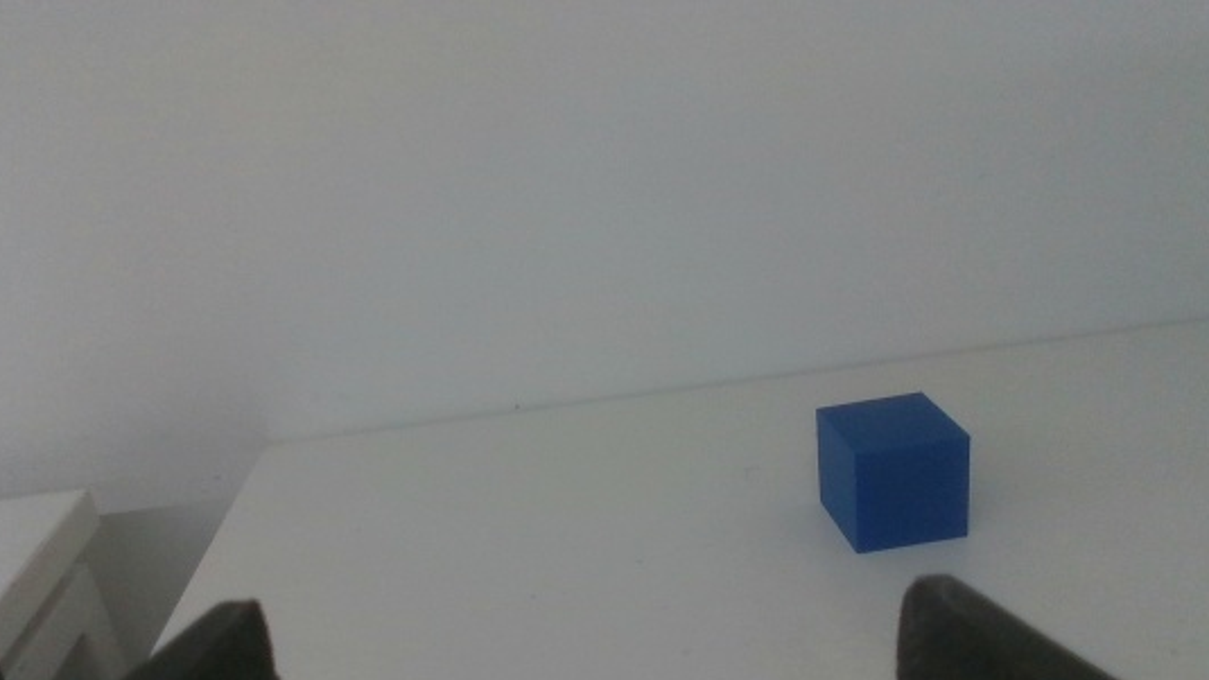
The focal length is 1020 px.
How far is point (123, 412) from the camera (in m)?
0.621
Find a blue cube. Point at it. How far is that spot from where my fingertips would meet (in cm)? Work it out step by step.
Where the fingertips would meet: at (595, 668), depth ~ 11.9 cm
Blue cube: at (893, 471), depth ~ 42.3 cm
Forward = object depth - fingertip depth = 42.3 - 11.9 = 30.4 cm
Right of the fingertips ~ 13.3 cm
Down from the fingertips ~ -0.2 cm
Total distance = sqrt(forward**2 + right**2 + down**2) = sqrt(30.4**2 + 13.3**2 + (-0.2)**2) = 33.2 cm
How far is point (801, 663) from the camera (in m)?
0.381
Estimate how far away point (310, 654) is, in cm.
42.8
